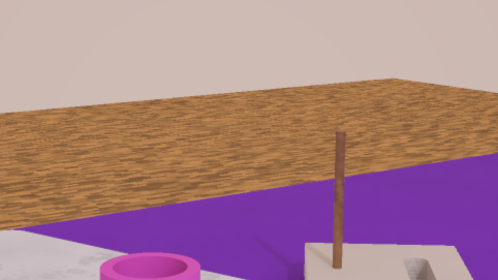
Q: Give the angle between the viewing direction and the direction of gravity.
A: 80 deg
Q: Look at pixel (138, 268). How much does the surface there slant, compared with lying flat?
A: 90 deg
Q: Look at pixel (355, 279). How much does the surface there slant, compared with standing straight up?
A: 90 deg
